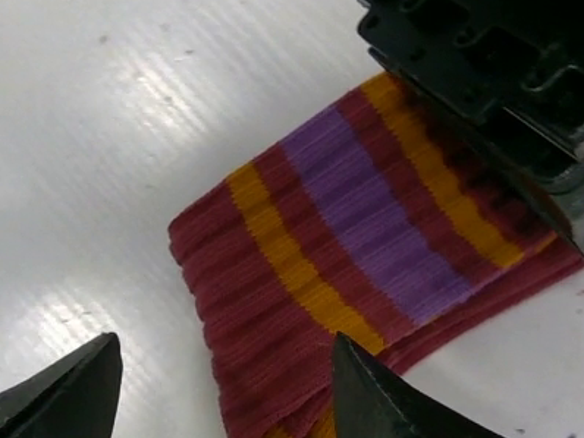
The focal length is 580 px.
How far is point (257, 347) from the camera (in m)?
0.179
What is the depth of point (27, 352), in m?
0.208
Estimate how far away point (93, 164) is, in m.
0.215
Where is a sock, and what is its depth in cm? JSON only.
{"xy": [367, 227], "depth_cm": 18.5}
